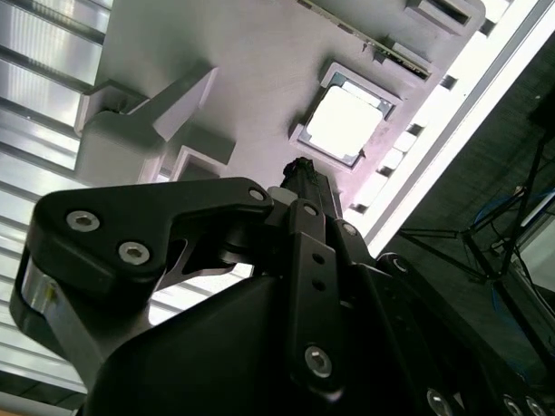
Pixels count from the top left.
- how far is the cpu at (347, 120) from the fixture at (247, 65) in real life
(Unit: cm) Format: JSON
- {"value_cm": 8.0}
- Estimate how far from the lens the cpu at (347, 120) is. (Unit: cm) Format: JSON
- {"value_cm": 25.0}
- What's the spatial distance between point (464, 268) and point (406, 358), in cm? Format: JSON
- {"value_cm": 109.1}
- Can you estimate how far point (111, 395) is from point (294, 178), in cm? Format: JSON
- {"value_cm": 11.9}
- Is point (294, 178) located more distant from the camera compared to the fixture at (247, 65)? Format: JSON
- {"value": false}
- Estimate how far from the lens point (111, 395) is. (Unit: cm) Format: JSON
- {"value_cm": 5.2}
- Estimate how far from the lens point (335, 387) is. (Unit: cm) Format: JSON
- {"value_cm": 6.2}
